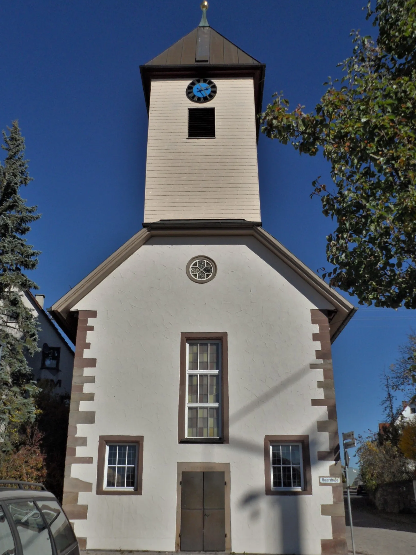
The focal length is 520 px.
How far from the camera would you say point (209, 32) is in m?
20.1

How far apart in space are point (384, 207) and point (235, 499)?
23.5 ft

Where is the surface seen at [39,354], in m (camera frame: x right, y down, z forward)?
(-7.43, 3.37, 22.90)

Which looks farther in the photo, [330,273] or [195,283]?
[195,283]

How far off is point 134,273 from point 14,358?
21.2ft

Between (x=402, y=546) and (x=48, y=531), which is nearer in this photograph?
(x=48, y=531)

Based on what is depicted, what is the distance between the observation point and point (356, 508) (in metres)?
27.2

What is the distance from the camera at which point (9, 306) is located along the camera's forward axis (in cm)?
1763

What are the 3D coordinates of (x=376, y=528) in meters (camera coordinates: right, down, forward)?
(5.51, 8.22, 17.16)

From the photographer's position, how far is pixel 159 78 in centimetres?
1814

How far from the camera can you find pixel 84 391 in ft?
41.9

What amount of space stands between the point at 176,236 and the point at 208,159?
3349 millimetres

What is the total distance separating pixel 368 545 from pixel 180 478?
5278 millimetres

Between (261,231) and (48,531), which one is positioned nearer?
(48,531)

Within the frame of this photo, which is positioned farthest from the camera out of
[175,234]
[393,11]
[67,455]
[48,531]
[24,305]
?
[24,305]

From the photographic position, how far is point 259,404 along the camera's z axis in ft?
41.0

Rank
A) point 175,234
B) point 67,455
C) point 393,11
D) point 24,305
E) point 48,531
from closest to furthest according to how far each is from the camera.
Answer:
point 48,531, point 393,11, point 67,455, point 175,234, point 24,305

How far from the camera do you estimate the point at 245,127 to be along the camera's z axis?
1712 cm

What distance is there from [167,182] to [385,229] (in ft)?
26.6

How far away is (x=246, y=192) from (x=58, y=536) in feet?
41.7

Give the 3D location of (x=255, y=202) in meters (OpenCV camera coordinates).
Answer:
(1.45, -2.27, 15.81)

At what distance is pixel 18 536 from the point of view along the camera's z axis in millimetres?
3731

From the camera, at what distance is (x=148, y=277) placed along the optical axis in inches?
551
